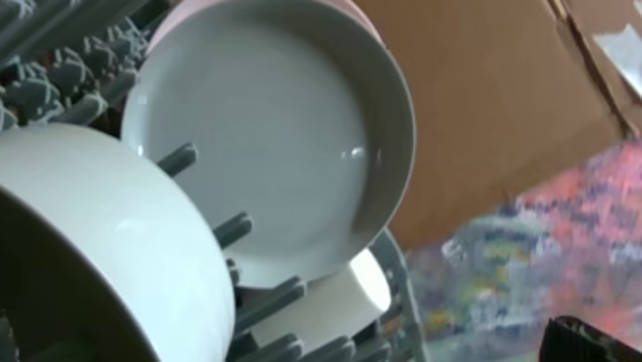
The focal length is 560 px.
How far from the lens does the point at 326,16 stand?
337mm

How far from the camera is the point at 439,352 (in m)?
1.055

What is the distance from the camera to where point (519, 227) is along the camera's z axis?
959 millimetres

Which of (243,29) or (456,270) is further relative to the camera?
(456,270)

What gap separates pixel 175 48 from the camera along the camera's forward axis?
317mm

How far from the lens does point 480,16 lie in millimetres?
811

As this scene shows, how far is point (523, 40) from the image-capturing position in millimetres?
825

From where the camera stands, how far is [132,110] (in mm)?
314

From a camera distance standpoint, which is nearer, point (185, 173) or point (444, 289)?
point (185, 173)

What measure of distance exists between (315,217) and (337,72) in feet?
0.318

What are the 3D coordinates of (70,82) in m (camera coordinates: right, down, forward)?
(-0.169, -0.066, 0.359)

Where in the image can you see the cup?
(72, 256)

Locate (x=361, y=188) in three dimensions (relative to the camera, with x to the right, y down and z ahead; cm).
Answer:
(2.6, 0.5, 37.7)

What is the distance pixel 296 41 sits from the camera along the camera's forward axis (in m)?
0.347

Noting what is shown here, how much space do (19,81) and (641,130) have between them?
0.871 meters

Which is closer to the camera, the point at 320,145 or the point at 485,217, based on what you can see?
the point at 320,145

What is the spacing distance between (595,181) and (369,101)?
691mm

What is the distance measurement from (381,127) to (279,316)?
142 mm
